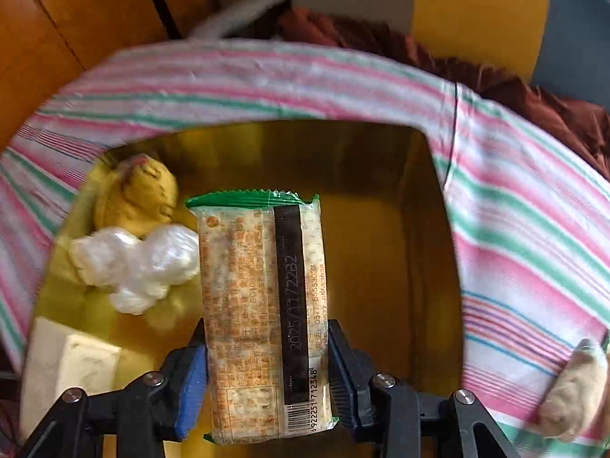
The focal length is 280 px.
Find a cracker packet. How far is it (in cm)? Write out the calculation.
Position in the image: (264, 316)
Opposite edges: (203, 320), (327, 310)
Size in the image = sqrt((327 - 203)^2 + (320 - 310)^2) = 124 px
True size: about 4.7 cm
Distance from the camera = focal length * true size / size in the image = 280 * 4.7 / 124 = 10.6 cm
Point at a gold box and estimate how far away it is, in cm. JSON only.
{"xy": [428, 252], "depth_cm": 15.6}
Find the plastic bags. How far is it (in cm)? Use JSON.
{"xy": [141, 263], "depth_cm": 17.6}
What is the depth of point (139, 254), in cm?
17.6
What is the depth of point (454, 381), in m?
0.10
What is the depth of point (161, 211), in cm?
20.2
